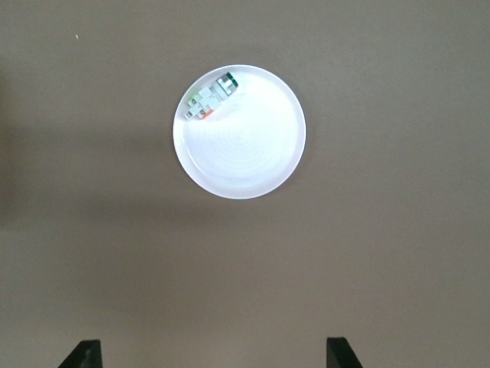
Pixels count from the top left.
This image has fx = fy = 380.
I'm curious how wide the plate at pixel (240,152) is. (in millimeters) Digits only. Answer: 185
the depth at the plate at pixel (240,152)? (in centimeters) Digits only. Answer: 55.1
